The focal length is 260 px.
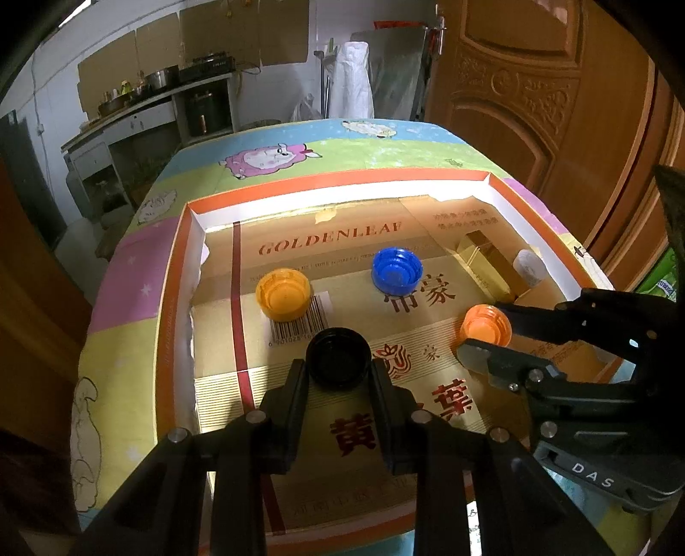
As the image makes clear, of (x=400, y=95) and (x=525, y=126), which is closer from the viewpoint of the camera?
(x=525, y=126)

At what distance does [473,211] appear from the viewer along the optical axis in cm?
22.5

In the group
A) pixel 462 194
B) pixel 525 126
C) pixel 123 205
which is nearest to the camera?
pixel 462 194

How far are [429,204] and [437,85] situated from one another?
932 millimetres

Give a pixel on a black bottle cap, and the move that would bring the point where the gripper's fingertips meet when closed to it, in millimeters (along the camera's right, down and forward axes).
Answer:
(339, 355), offset (0, -8, -9)

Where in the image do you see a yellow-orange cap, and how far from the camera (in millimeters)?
(284, 293), 143 millimeters

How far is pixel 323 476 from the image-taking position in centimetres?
10.0

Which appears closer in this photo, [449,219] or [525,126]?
[449,219]

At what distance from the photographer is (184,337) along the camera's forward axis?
0.13 m

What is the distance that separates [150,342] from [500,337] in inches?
8.58

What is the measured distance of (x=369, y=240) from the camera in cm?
19.1

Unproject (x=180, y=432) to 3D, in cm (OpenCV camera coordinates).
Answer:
(-4.8, 4.1, 6.2)

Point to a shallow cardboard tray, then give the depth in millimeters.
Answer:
[343,201], 217 millimeters

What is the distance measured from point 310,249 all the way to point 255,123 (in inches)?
73.89

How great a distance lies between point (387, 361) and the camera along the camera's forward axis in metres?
0.13

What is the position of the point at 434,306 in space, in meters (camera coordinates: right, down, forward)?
(0.058, 0.004, 0.153)

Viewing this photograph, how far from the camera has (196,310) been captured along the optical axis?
146 millimetres

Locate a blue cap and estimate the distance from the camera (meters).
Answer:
(397, 270), 0.157 meters

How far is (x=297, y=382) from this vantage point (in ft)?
0.32

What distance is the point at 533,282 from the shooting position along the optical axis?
164mm

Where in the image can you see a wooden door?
(535, 86)

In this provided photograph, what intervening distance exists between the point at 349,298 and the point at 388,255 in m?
0.04
